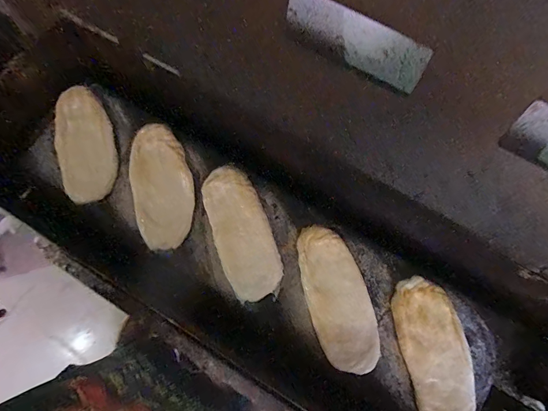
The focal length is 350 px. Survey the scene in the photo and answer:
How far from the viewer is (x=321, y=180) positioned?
489mm

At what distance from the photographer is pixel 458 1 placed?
308 mm

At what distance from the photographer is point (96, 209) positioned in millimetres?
539

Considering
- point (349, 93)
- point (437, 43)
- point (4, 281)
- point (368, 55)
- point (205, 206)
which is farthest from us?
point (4, 281)

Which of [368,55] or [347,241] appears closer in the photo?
[368,55]

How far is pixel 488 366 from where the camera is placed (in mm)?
437

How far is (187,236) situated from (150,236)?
51 millimetres

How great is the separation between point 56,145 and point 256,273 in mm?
380

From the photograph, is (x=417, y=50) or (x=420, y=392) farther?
(x=420, y=392)

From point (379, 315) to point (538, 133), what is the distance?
288mm

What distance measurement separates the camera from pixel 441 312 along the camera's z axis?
444 mm

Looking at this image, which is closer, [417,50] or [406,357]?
[417,50]

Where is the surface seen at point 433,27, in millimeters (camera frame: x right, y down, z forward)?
(160, -178, 336)

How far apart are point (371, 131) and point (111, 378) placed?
0.534 m

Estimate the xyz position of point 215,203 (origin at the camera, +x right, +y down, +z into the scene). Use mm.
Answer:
(-84, -3, 512)

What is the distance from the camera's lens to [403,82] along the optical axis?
398 mm

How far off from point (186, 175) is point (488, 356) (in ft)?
1.597

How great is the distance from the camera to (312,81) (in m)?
0.471

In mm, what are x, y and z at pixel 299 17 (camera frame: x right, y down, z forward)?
(32, -228, 418)

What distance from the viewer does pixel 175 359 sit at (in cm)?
68.4

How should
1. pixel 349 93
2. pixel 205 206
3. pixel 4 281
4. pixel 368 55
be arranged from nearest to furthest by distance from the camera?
pixel 368 55
pixel 349 93
pixel 205 206
pixel 4 281

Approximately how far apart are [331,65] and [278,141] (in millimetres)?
128

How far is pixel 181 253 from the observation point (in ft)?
1.680
